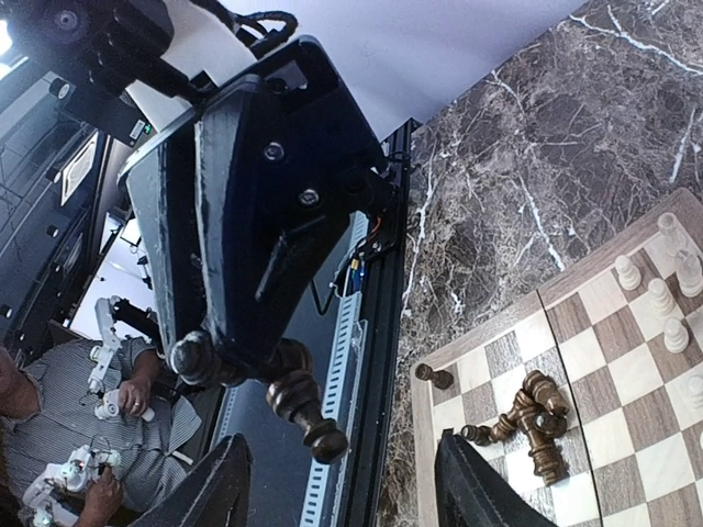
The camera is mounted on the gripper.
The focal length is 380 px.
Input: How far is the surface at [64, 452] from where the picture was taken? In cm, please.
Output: 76.7 cm
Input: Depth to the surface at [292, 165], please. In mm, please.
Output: 117 mm
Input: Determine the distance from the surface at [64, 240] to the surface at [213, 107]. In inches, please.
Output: 185.0 in
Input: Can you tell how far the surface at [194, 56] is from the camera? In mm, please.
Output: 116 mm
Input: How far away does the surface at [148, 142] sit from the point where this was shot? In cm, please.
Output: 13.3 cm
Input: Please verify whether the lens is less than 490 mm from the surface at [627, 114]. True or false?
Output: True
